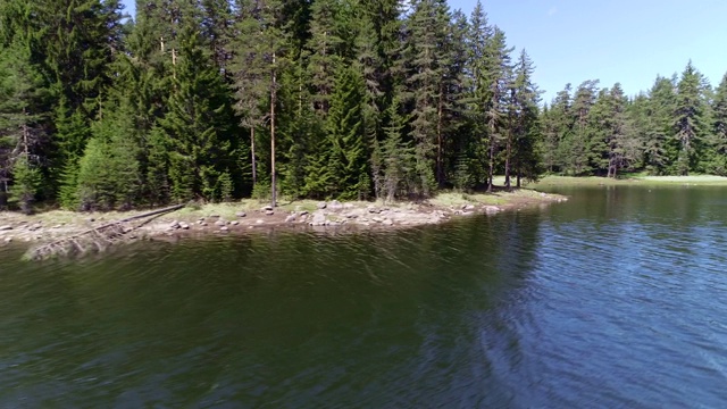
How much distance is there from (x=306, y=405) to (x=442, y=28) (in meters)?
50.6

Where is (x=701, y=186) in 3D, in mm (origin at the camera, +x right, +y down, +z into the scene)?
(67453, -3514, 77250)

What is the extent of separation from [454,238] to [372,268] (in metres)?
11.0

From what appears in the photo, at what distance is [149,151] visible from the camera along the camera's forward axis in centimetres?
4075

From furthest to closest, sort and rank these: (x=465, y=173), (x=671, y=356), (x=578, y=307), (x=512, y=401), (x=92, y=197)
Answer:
(x=465, y=173), (x=92, y=197), (x=578, y=307), (x=671, y=356), (x=512, y=401)

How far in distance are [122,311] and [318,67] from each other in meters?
35.4

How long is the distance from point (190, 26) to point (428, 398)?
4290cm

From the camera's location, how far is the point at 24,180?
119 ft

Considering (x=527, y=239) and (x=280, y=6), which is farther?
(x=280, y=6)

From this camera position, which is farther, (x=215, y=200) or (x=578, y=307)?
(x=215, y=200)

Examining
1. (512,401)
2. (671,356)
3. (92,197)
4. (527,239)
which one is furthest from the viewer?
(92,197)

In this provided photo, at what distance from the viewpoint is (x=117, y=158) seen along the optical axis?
38.7 metres

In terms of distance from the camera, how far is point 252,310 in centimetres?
1736

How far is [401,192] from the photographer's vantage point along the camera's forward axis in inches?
1821

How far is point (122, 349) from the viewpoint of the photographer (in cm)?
1396

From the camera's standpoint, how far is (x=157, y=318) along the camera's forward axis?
1648cm

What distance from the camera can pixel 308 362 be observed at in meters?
13.0

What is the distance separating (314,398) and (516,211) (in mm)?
40992

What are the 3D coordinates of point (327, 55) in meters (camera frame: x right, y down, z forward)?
(-4.39, -18.33, 47.50)

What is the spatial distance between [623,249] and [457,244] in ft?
37.9

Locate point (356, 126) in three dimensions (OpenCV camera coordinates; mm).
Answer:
(-820, -8645, 43000)

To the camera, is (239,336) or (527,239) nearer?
(239,336)

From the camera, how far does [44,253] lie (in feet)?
86.1
